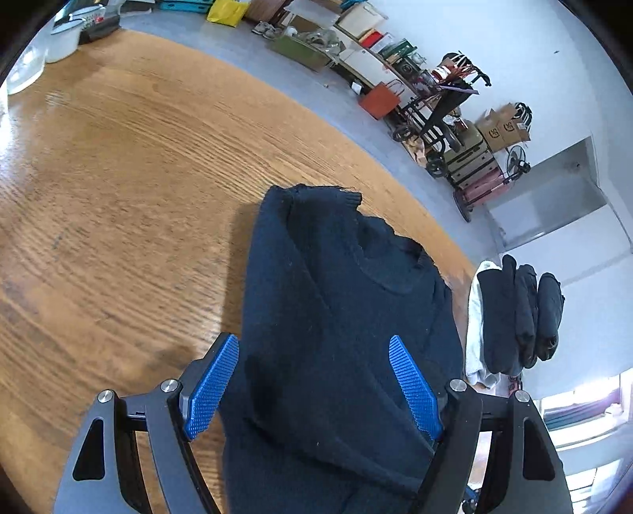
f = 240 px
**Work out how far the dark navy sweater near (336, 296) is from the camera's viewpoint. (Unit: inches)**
approximately 8.5 in

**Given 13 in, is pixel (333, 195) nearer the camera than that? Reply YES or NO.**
YES

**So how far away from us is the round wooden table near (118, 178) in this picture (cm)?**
approximately 13.1 cm

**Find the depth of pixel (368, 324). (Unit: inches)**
approximately 9.1 in

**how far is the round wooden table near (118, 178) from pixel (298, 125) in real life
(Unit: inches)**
approximately 9.1 in

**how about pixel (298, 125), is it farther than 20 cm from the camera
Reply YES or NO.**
YES

